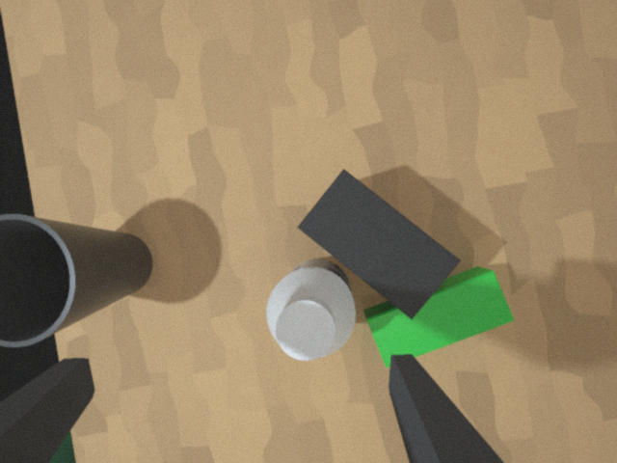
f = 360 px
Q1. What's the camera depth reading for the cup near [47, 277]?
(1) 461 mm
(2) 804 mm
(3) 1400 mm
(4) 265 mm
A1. (4)

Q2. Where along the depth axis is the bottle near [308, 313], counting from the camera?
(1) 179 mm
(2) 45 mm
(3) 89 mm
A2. (1)

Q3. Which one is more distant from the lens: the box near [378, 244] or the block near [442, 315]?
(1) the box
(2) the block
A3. (2)

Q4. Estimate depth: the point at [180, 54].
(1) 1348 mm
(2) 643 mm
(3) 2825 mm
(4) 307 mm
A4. (4)

